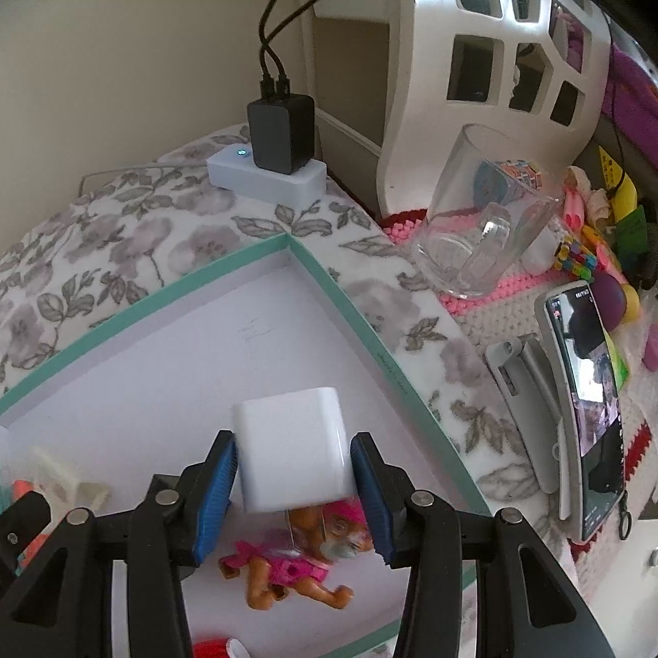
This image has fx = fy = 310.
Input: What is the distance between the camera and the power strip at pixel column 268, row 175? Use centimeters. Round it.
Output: 24 cm.
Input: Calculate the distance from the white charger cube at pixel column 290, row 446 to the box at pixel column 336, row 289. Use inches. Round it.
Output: 4 in.
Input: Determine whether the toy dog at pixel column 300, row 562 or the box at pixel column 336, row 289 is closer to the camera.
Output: The toy dog.
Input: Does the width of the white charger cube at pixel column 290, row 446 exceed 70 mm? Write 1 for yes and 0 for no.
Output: 0
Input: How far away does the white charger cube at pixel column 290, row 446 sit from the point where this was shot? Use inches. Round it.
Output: 4 in.
